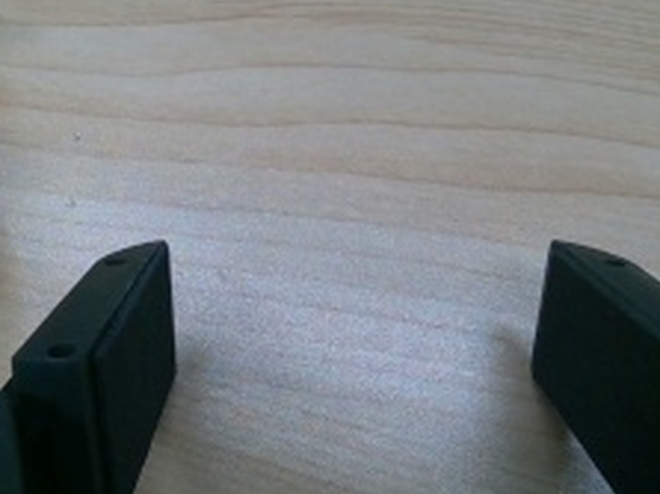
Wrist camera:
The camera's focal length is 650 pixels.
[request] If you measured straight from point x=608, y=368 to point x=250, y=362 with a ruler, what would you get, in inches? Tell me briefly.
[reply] The Euclidean distance from point x=608, y=368 to point x=250, y=362 measures 2.2 inches.
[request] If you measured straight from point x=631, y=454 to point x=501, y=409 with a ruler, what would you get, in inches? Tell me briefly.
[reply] The Euclidean distance from point x=631, y=454 to point x=501, y=409 measures 1.3 inches.
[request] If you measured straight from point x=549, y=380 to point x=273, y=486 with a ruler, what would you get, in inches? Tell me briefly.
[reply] The Euclidean distance from point x=549, y=380 to point x=273, y=486 measures 1.8 inches.
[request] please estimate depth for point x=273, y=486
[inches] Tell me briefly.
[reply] The photo places point x=273, y=486 at a depth of 3.9 inches.
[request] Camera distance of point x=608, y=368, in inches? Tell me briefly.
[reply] In camera coordinates, point x=608, y=368 has a depth of 3.0 inches.
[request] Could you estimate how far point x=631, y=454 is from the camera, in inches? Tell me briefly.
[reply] The distance from the camera to point x=631, y=454 is 2.9 inches.
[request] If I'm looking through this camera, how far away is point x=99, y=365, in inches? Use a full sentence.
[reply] Seen from the camera, point x=99, y=365 lies at a depth of 2.5 inches.
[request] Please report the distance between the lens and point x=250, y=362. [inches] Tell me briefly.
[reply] Measured from the camera, point x=250, y=362 is 4.3 inches away.
